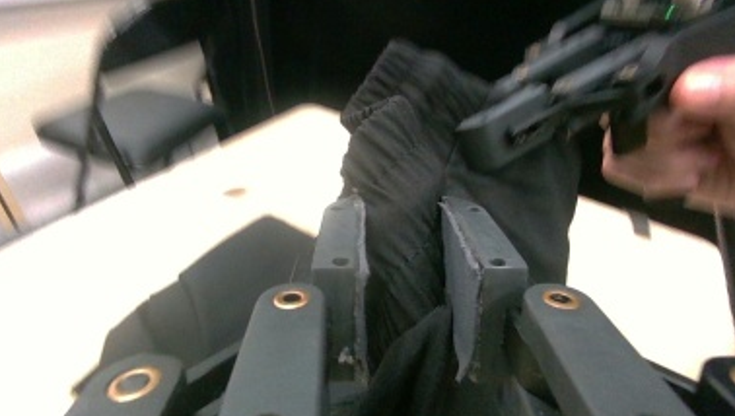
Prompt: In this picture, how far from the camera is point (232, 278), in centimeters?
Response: approx. 40.6 cm

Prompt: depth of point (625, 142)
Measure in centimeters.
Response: approx. 19.0 cm

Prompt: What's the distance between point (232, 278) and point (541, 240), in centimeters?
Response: approx. 31.1 cm

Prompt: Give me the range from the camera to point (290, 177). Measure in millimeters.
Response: approx. 572 mm

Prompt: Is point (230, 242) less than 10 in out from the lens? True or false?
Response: false

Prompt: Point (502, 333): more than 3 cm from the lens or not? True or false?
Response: true

